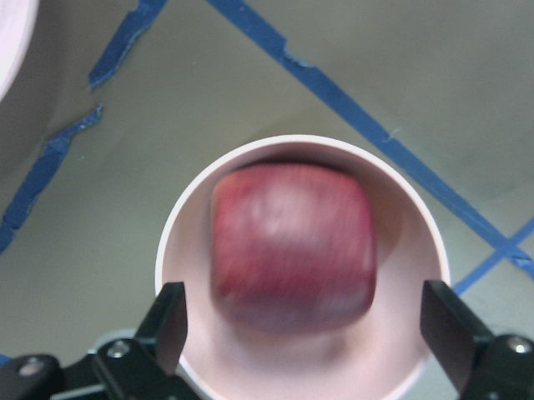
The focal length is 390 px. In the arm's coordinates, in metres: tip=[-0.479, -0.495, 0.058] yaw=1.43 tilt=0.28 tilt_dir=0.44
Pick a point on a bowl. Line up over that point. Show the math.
Bowl: pixel (370, 360)
Where the gripper would land: (301, 293)
Gap right in the image ~ 0.032 m
Gap up in the image ~ -0.042 m
Image right, in the arm's axes = (cos(yaw), sin(yaw)) = (cos(1.43), sin(1.43)) = (0.140, 0.990)
Image up, in the arm's axes = (-sin(yaw), cos(yaw)) = (-0.990, 0.140)
Move = gap right * image right + gap up * image up = 0.032 * (0.140, 0.990) + (-0.042) * (-0.990, 0.140) = (0.046, 0.026) m
Goal = tip + move = (-0.479, -0.495) + (0.046, 0.026) = (-0.433, -0.469) m
Distance to move = sqrt(0.046**2 + 0.026**2) = 0.053 m
Lined up to begin with (within 0.02 m)? 0.053 >= 0.02, so no
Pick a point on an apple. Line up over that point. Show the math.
Apple: pixel (294, 253)
Where the gripper would land: (301, 293)
Gap right in the image ~ -0.004 m
Gap up in the image ~ 0.021 m
Image right, in the arm's axes = (cos(yaw), sin(yaw)) = (cos(1.43), sin(1.43)) = (0.140, 0.990)
Image up, in the arm's axes = (-sin(yaw), cos(yaw)) = (-0.990, 0.140)
Move = gap right * image right + gap up * image up = -0.004 * (0.140, 0.990) + 0.021 * (-0.990, 0.140) = (-0.021, -0.001) m
Goal = tip + move = (-0.479, -0.495) + (-0.021, -0.001) = (-0.500, -0.496) m
Distance to move = sqrt((-0.021)**2 + (-0.001)**2) = 0.021 m
Lined up to begin with (within 0.02 m)? 0.021 >= 0.02, so no
